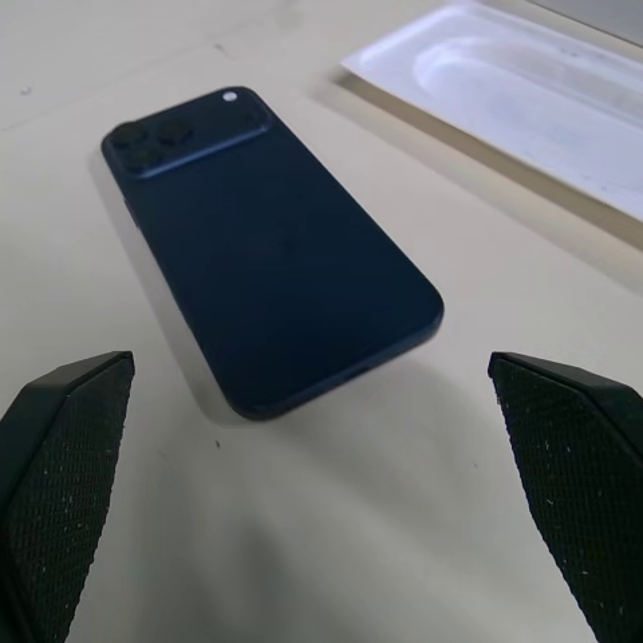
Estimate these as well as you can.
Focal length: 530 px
How broad is the phone?
7.2 centimeters
